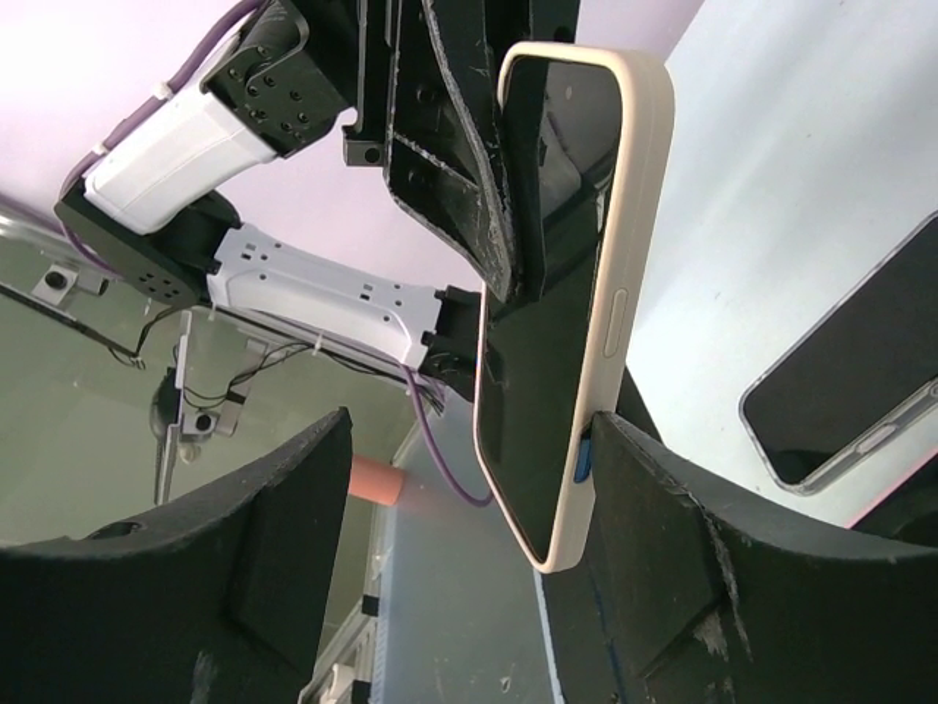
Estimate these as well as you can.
**Do I correct left or right to get aligned with the phone at column 588, row 113?
Options: right | left**
right

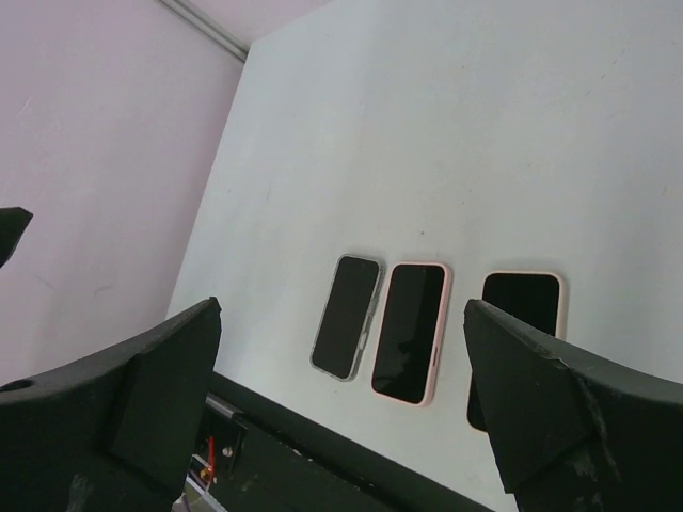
**Do I correct left or right to get aligned with the phone at column 413, row 320?
Options: left | right**
right

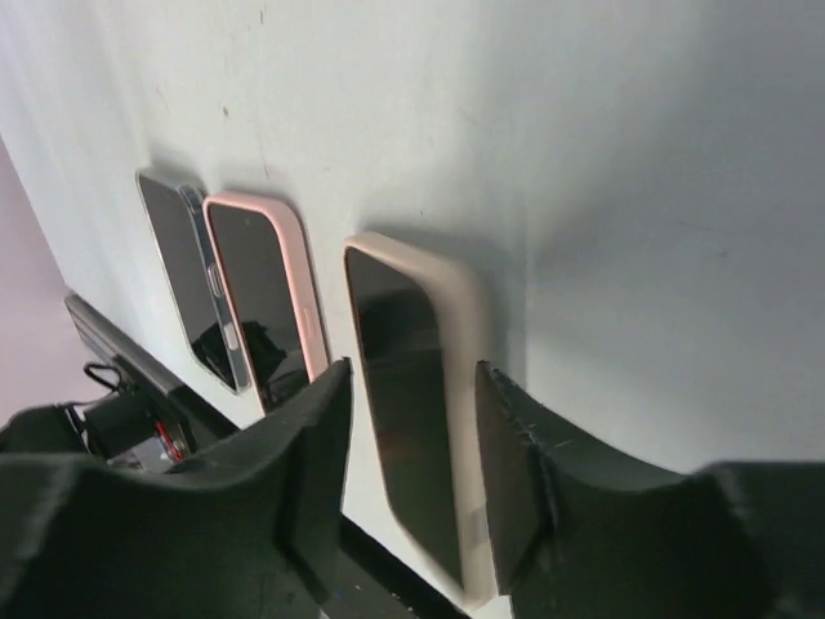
**Do I correct left or right to get aligned with the beige phone case at column 447, row 283?
Options: left | right**
right

